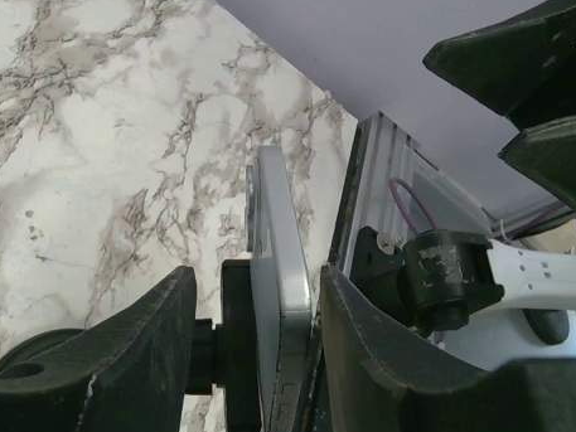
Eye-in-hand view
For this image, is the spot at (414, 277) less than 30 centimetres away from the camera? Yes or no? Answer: No
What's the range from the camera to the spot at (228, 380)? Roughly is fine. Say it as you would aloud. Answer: Sixteen centimetres
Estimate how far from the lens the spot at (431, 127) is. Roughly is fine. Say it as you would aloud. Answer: Seventy-three centimetres
